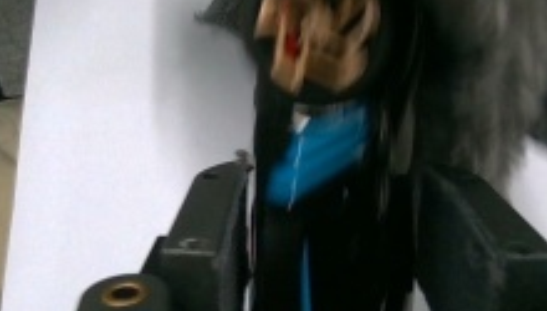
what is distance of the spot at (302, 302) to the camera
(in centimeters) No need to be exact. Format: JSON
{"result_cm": 8}
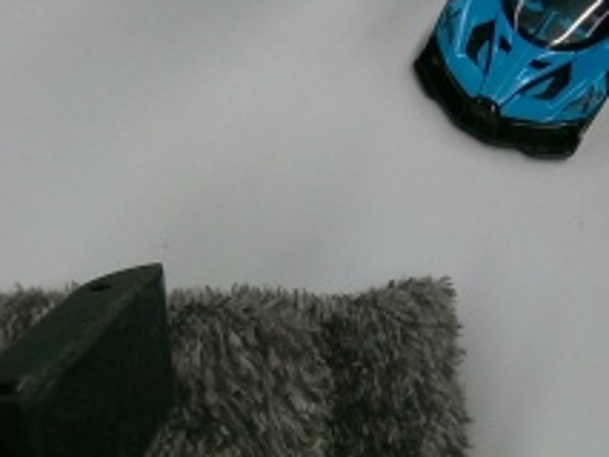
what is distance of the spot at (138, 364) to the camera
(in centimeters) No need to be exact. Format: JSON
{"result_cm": 9}
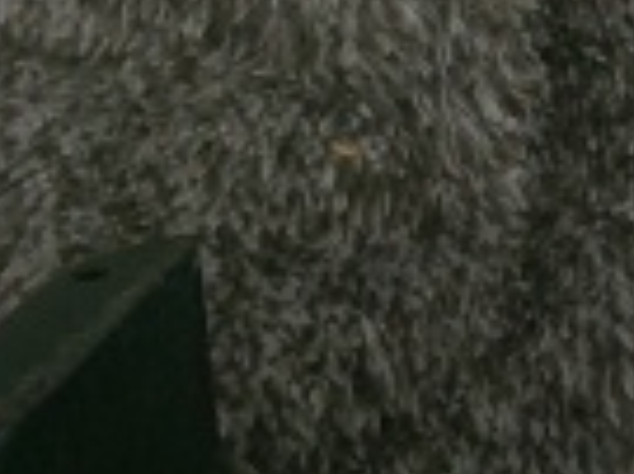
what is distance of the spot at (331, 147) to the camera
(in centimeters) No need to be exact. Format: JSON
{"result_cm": 14}
